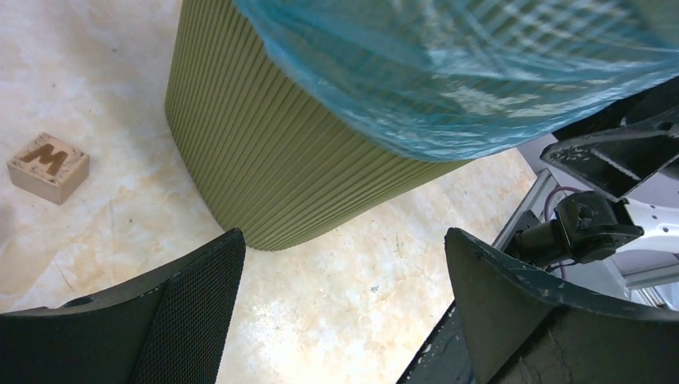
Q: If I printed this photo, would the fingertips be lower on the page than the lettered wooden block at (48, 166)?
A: yes
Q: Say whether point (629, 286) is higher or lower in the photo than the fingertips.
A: lower
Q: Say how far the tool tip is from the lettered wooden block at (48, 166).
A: 0.202 metres
